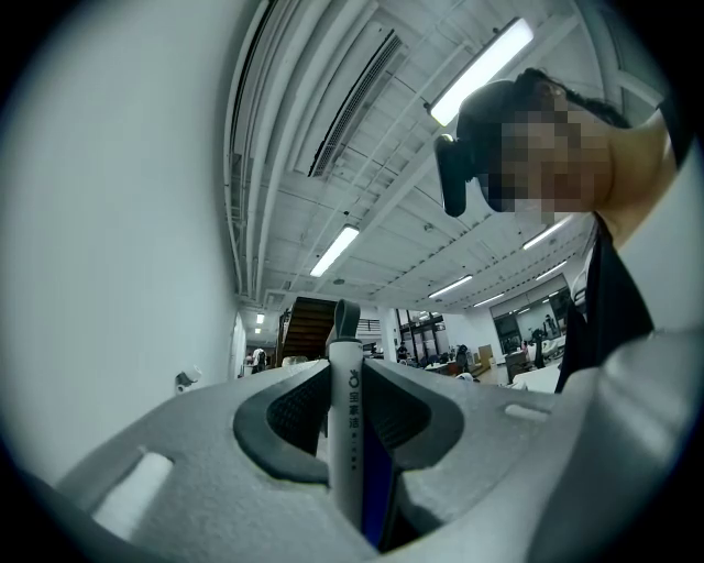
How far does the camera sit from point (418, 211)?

approximately 2.06 m

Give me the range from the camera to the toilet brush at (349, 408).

approximately 0.09 m

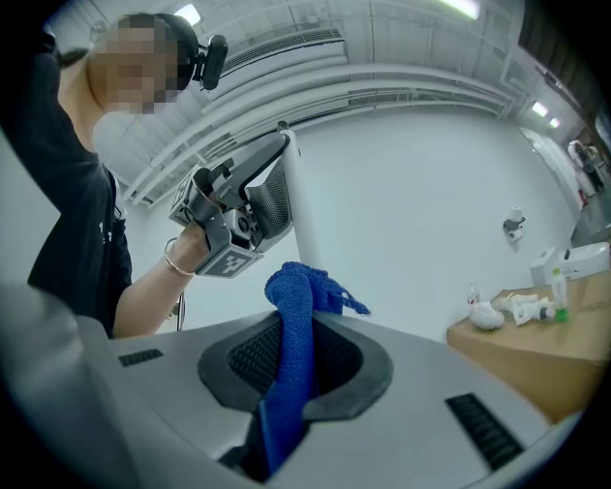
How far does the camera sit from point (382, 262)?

approximately 0.77 m

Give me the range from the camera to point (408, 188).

approximately 0.87 m

